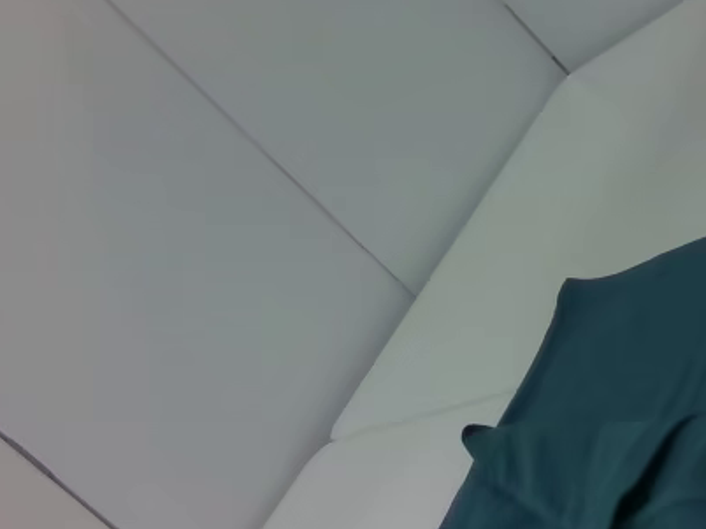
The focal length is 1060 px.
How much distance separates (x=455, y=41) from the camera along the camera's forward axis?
1.263 meters

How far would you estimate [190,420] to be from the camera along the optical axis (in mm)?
1021

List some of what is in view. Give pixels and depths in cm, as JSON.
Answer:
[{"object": "white table", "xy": [655, 173], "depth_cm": 86.4}]

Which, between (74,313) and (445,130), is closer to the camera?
(74,313)

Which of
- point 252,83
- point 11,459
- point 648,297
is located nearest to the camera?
point 648,297

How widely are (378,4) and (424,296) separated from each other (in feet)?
1.145

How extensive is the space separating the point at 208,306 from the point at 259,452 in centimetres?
15.1

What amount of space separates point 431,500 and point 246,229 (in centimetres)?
42.6

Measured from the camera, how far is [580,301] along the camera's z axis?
30.21 inches

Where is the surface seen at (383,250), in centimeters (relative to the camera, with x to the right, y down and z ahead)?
(3.4, -1.5, 115.8)

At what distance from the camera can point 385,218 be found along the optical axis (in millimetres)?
1168

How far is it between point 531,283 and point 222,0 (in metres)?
0.474

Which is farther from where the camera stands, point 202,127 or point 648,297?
point 202,127

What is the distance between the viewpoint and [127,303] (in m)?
1.019

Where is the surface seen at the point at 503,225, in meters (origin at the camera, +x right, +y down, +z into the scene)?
(0.155, -0.040, 1.089)

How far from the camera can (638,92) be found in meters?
1.061

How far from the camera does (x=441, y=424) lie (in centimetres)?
83.9

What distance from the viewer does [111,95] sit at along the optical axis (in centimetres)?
105.6
